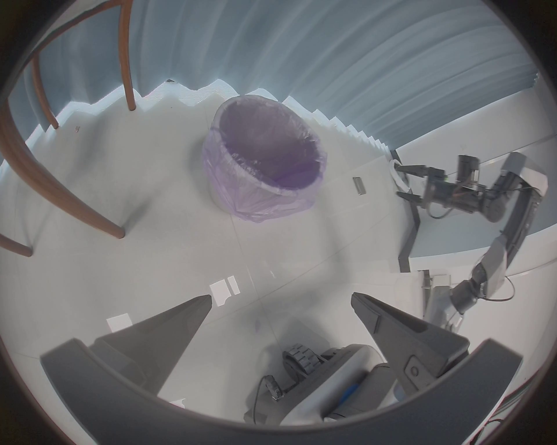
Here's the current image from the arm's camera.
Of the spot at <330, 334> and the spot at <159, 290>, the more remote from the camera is the spot at <330, 334>.
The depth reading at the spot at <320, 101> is 668 mm.
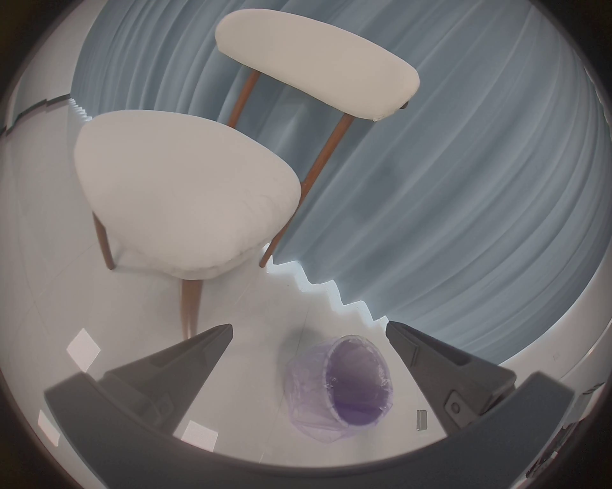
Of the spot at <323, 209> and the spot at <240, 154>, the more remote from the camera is the spot at <323, 209>.
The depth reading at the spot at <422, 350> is 55 mm.
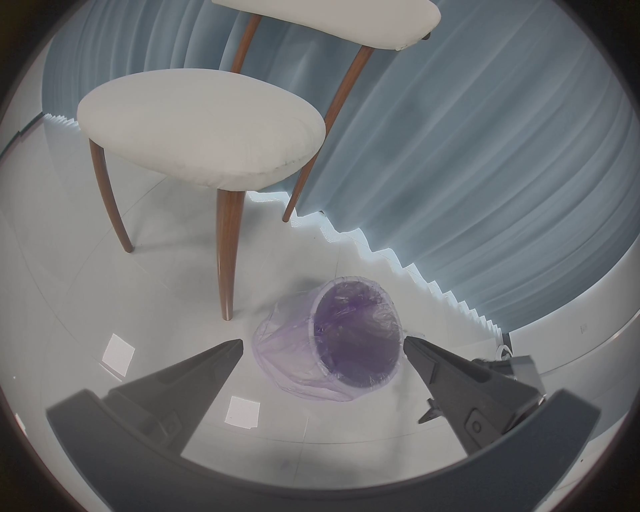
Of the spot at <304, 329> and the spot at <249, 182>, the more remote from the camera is the spot at <304, 329>.
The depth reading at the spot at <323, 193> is 676 mm.
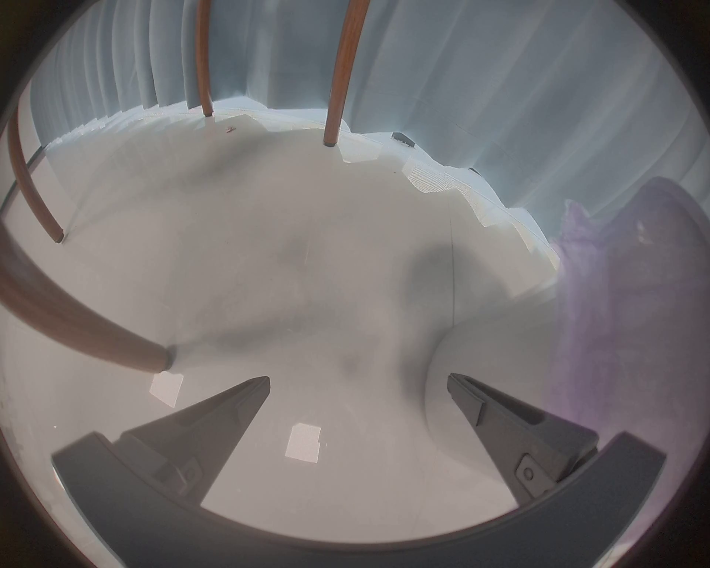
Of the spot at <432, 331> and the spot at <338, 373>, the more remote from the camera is the spot at <432, 331>.
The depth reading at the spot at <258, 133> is 302 mm.
